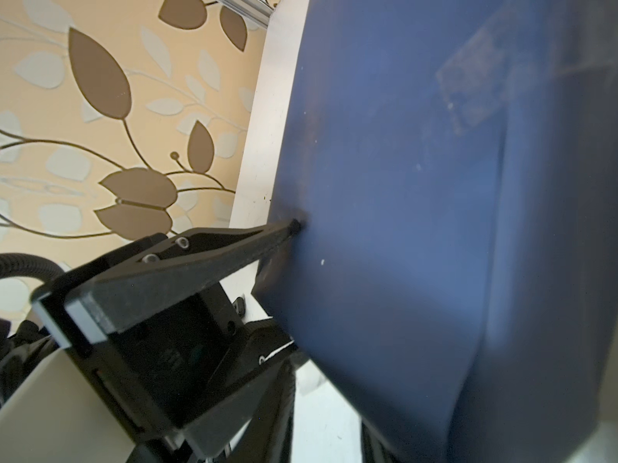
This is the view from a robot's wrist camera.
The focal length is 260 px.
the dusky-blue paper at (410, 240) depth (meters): 0.059
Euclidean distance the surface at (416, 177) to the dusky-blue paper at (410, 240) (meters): 0.014
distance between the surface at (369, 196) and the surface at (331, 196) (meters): 0.023
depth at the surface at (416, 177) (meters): 0.060
